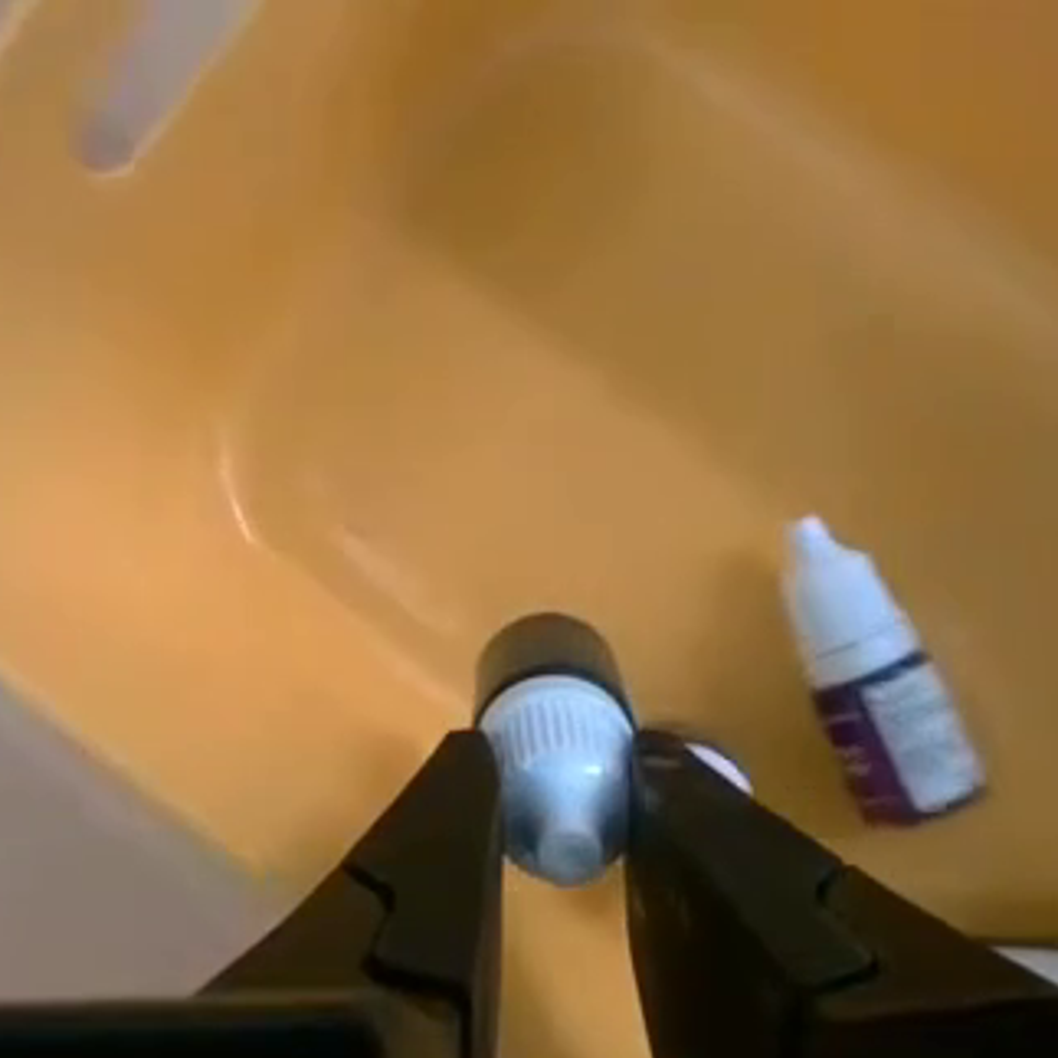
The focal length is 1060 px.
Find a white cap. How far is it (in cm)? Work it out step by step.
Position in the image: (853, 627)
Endpoints: (807, 517), (868, 669)
Apparent size = sqrt((868 - 807)^2 + (669 - 517)^2) = 164 px
Real size: about 2.4 cm
Depth = focal length * real size / apparent size = 1060 * 2.4 / 164 = 15.5 cm
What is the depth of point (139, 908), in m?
0.188
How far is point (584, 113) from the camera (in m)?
0.177
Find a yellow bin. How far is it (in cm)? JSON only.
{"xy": [555, 283], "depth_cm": 17.8}
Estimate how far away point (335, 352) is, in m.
0.182
